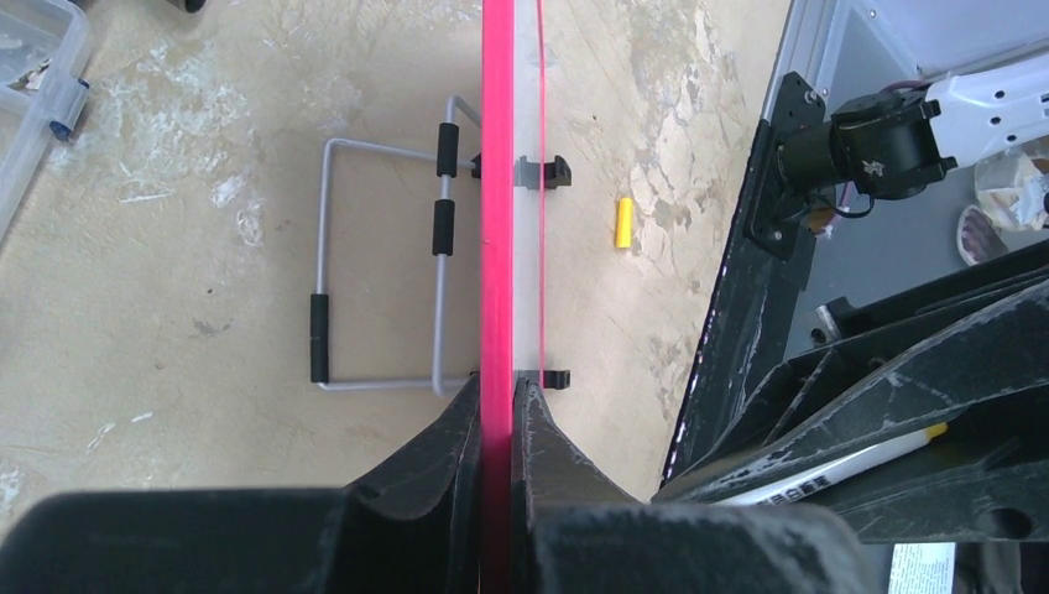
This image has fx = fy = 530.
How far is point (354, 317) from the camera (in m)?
0.331
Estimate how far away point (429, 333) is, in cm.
35.8
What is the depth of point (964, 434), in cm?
14.2
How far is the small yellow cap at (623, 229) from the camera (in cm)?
44.5
